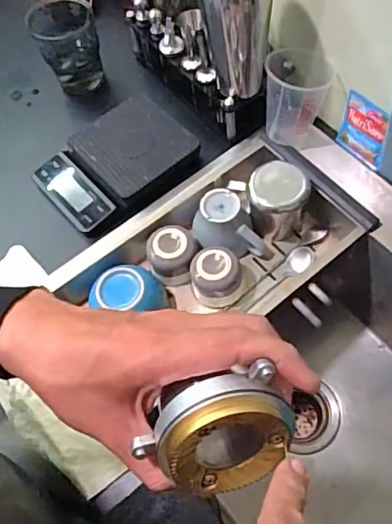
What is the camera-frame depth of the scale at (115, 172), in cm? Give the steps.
Edges: (53, 204), (179, 123)
Physical size across the view ≈ 20.1 cm
Size in pixels = √((179 - 53)² + (204 - 123)²) = 150 px
Focal length ≈ 500 px
Distance from the camera = focal length × physical size / size in pixels = 500 × 20.1 / 150 = 67.0 cm
